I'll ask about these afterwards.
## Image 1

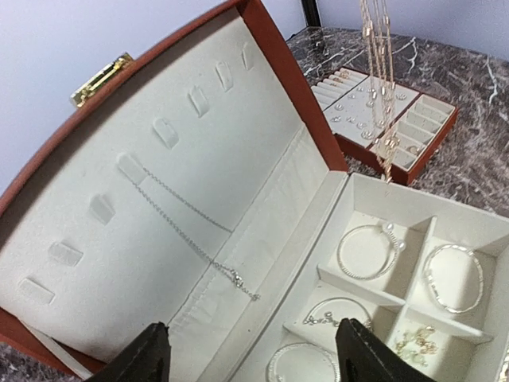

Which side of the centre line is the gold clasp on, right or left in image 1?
Left

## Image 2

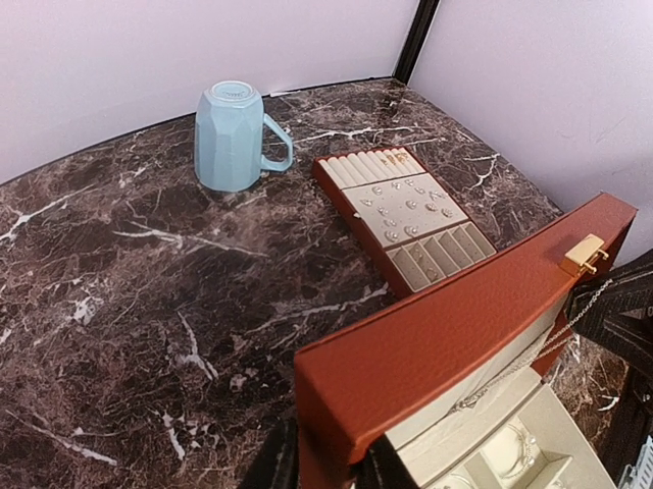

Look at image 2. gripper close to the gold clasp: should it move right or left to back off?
Left

